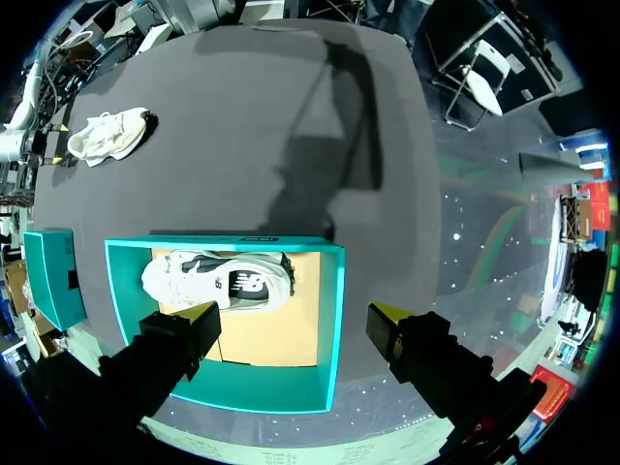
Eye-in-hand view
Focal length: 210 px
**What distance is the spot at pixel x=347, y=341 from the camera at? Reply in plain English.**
In this image, the depth of the spot at pixel x=347, y=341 is roughly 15.4 in.

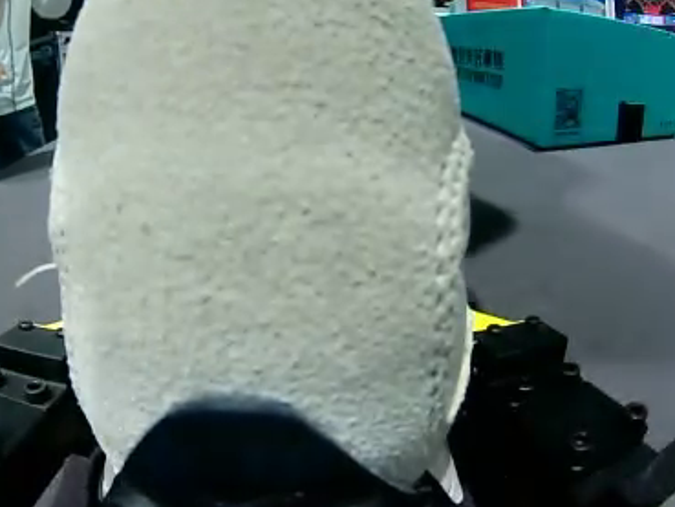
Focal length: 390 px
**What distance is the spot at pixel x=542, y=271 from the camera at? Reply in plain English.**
In this image, the depth of the spot at pixel x=542, y=271 is roughly 7.0 in.

